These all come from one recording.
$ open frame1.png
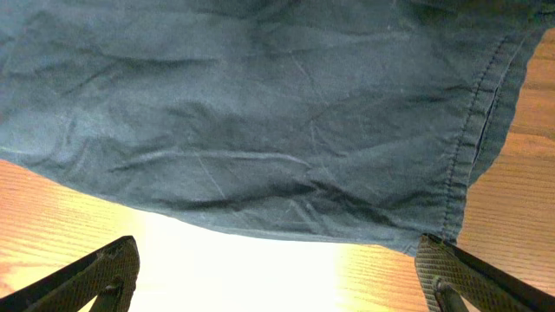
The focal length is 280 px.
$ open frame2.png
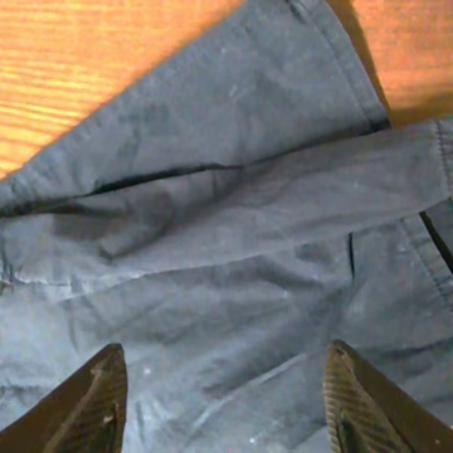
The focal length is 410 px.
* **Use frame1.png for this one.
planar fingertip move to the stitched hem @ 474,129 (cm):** right 13.5, up 0.8
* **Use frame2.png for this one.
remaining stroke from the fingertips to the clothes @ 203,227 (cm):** 15.6
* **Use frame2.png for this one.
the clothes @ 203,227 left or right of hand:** left
